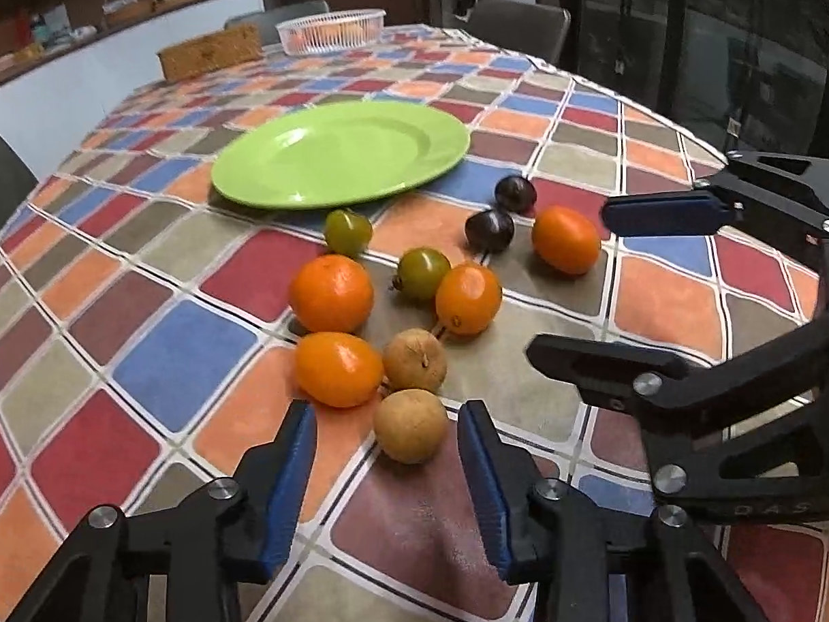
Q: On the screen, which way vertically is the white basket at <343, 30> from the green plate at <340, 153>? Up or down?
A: Up
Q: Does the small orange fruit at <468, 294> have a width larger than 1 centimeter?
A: Yes
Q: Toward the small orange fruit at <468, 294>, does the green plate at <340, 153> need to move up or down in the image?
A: Down
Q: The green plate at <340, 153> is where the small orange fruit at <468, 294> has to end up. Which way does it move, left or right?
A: Left
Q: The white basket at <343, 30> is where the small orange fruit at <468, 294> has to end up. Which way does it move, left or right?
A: Left
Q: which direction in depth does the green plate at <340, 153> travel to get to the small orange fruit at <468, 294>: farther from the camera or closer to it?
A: Closer
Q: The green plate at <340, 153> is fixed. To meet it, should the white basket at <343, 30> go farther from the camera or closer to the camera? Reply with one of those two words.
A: Closer
